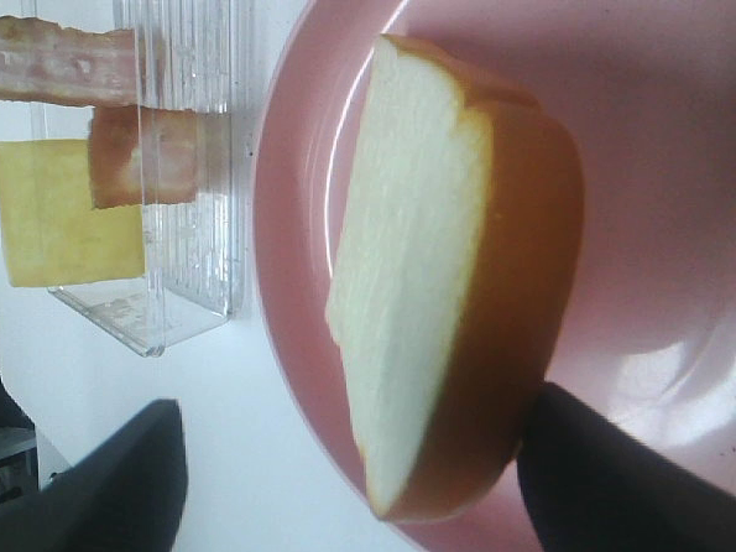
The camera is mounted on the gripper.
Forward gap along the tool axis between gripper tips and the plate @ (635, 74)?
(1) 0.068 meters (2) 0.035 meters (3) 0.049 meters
1
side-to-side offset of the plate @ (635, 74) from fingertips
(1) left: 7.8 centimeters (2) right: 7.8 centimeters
2
